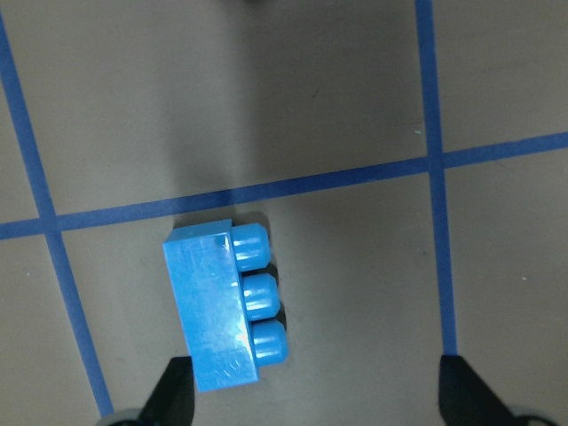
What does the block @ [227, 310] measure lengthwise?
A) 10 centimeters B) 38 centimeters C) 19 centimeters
A

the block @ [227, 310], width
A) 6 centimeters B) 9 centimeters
A

